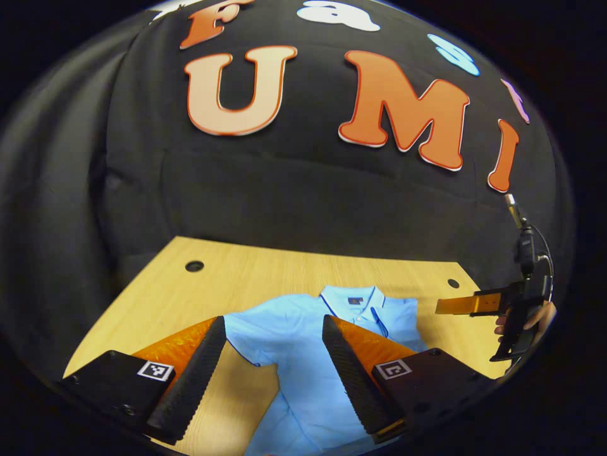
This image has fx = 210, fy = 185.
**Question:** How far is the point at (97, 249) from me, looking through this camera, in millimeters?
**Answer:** Roughly 403 millimeters.

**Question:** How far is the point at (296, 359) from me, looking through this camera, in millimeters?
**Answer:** Roughly 284 millimeters.

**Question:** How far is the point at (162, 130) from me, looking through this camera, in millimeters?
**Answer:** Roughly 409 millimeters.

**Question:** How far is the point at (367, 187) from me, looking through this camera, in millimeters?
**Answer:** Roughly 513 millimeters.

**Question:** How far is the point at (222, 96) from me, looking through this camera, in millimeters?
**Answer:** Roughly 371 millimeters.

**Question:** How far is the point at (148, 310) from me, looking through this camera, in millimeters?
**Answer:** Roughly 300 millimeters.

